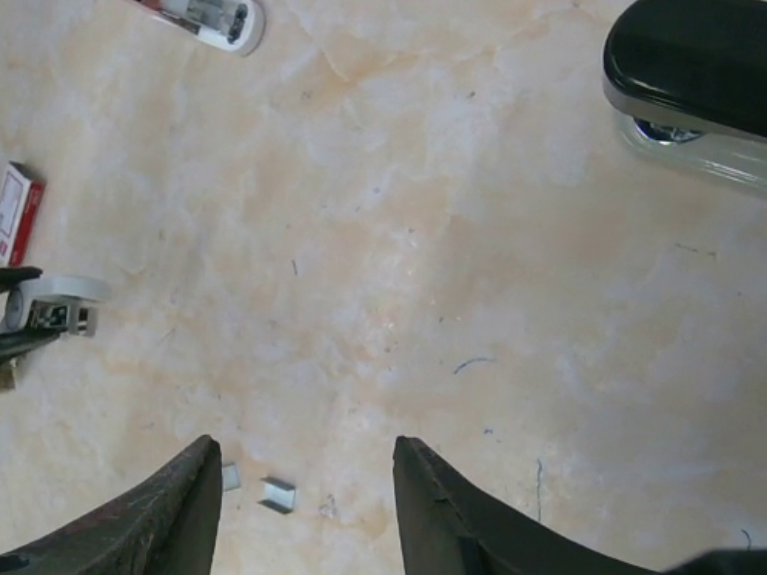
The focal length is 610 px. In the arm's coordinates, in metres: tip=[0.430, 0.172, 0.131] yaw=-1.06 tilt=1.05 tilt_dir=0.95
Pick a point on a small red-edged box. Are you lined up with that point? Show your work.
Small red-edged box: at (23, 190)
Where the gripper would land, going straight down: (482, 424)
Gap right in the image ≈ -0.337 m
Gap up in the image ≈ 0.154 m
Image right, in the arm's axes = (cos(yaw), sin(yaw)) = (cos(-1.06), sin(-1.06)) = (0.489, -0.872)
Image up, in the arm's axes = (-sin(yaw), cos(yaw)) = (0.872, 0.489)
Move = gap right × image right + gap up × image up = -0.337 × (0.489, -0.872) + 0.154 × (0.872, 0.489) = (-0.031, 0.369) m
New position = tip + move = (0.430, 0.172) + (-0.031, 0.369) = (0.399, 0.541) m
Length of the move = √((-0.031)² + 0.369²) = 0.370 m
Lined up (within 0.02 m)? 0.370 ≥ 0.02, so no
